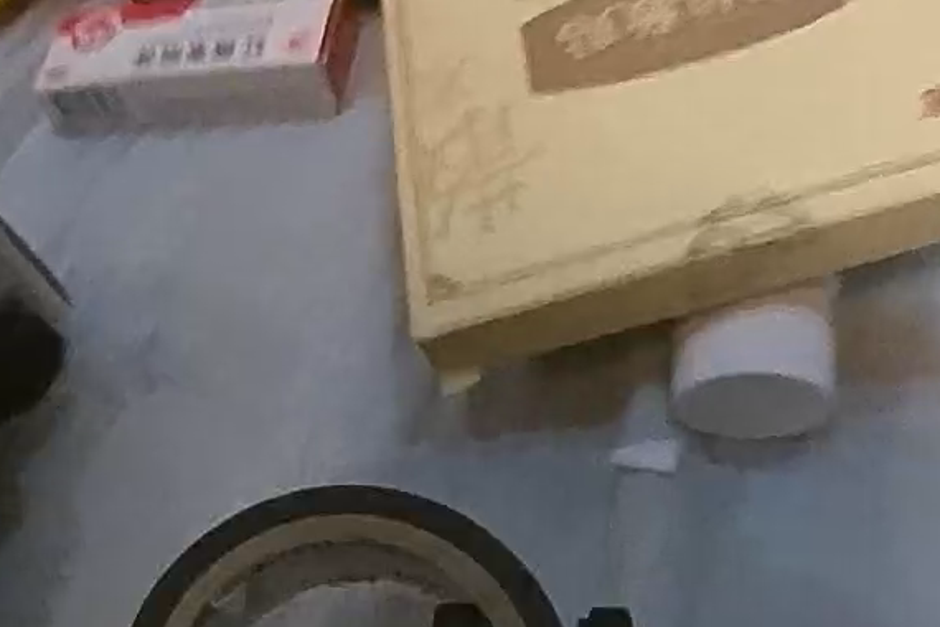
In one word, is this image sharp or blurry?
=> Blurry
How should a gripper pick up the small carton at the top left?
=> Grip its sides gently, without crushing it.
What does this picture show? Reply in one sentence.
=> A close, blurry view of a pale surface holding a yellowish box, a red and white carton, a white cylindrical item and a dark-rimmed ring.
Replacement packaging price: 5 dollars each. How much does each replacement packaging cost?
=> 5 dollars
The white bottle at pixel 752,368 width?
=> approx. 0.024 m
